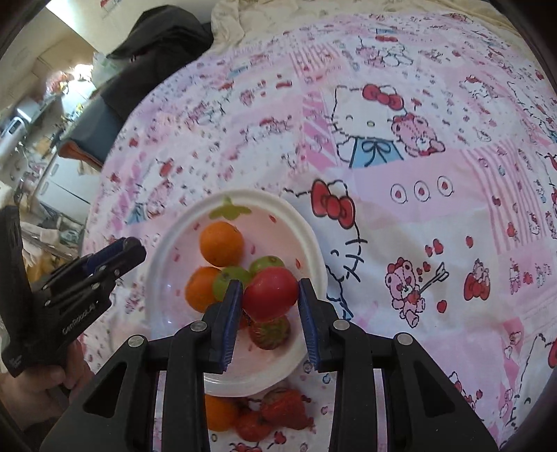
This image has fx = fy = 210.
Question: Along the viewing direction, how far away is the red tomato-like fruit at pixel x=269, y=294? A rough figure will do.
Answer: 112 mm.

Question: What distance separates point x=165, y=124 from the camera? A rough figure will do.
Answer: 367 mm.

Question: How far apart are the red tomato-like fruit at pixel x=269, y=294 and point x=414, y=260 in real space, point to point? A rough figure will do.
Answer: 108 mm.

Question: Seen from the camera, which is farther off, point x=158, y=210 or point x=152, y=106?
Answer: Point x=152, y=106.

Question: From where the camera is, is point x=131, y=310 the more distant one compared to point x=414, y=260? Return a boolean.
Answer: True

